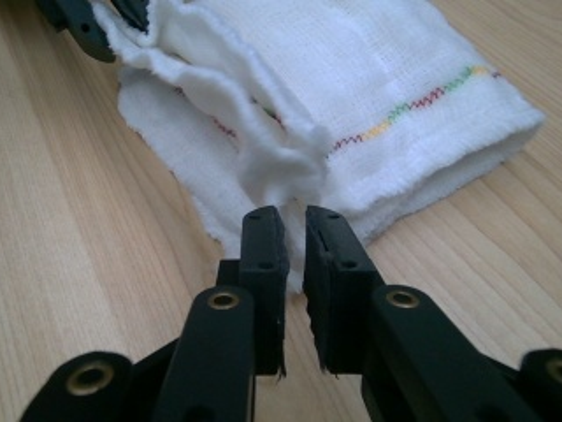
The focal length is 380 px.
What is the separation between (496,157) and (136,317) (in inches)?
5.97

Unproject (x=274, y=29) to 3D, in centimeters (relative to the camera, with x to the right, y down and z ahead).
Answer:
(-0.3, -7.4, 15.4)

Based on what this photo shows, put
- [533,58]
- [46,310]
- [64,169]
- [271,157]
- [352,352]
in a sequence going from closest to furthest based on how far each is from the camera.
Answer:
[352,352] → [271,157] → [46,310] → [64,169] → [533,58]

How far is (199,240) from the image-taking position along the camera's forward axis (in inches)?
5.67

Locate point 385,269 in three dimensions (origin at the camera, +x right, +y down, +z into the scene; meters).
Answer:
(0.038, 0.022, 0.142)

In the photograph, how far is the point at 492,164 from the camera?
0.16 meters

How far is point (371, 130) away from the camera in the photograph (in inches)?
5.52

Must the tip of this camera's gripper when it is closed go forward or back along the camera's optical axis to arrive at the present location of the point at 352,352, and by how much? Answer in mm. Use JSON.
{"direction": "back", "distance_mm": 35}

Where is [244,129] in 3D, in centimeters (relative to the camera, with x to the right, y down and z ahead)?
(-1.1, -2.4, 11.4)

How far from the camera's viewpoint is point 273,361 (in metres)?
0.07

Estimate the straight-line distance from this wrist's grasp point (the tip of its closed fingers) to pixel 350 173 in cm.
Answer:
3.8

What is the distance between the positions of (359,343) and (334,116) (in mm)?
89

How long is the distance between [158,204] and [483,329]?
12.7 centimetres

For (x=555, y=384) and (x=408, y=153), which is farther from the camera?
(x=408, y=153)

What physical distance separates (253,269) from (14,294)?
108 mm

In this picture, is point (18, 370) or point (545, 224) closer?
point (18, 370)

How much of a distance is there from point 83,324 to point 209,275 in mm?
46

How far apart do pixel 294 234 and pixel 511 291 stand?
8.9 cm

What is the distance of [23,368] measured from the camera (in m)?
0.12

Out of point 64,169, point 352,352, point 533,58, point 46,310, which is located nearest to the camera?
point 352,352

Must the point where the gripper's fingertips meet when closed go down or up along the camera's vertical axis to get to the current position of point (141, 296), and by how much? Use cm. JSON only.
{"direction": "down", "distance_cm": 2.2}

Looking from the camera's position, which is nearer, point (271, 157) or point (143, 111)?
point (271, 157)

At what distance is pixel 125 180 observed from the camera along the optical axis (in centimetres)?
15.5

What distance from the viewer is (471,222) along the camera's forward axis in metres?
0.15

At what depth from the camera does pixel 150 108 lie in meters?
0.16

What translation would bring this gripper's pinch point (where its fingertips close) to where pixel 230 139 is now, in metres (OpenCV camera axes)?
(-0.018, -0.031, 0.009)

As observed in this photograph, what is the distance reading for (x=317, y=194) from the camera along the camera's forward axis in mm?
113
